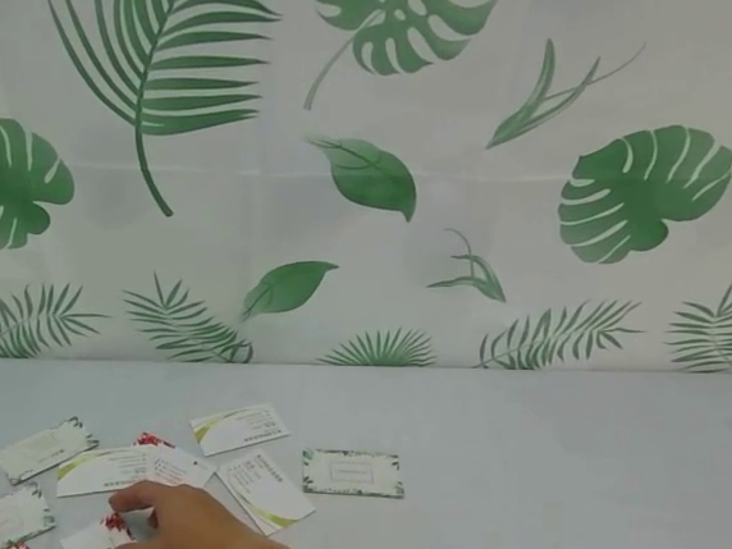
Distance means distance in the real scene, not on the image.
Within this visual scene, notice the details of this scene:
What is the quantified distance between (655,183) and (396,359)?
0.304 metres

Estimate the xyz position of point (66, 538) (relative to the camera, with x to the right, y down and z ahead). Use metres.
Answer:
(-0.246, 0.244, 0.457)

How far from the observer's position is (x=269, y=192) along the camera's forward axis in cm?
57.8

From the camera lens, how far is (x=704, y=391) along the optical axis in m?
0.767

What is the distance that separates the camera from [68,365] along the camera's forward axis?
26.00 inches

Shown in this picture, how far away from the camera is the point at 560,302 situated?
0.701m

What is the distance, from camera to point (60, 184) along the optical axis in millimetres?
562

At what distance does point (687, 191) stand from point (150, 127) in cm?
47.7

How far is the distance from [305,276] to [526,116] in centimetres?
24.4

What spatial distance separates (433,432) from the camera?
0.634m

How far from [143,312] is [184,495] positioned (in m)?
0.287

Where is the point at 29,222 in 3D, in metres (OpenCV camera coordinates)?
(-0.334, -0.062, 0.576)

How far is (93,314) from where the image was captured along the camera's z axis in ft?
2.134

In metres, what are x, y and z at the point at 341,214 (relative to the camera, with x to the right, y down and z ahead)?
(-0.024, -0.061, 0.599)

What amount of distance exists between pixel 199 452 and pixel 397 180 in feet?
1.102

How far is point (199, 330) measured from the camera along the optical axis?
2.217ft

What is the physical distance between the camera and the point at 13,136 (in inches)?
20.84

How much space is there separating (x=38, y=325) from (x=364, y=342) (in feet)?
1.220
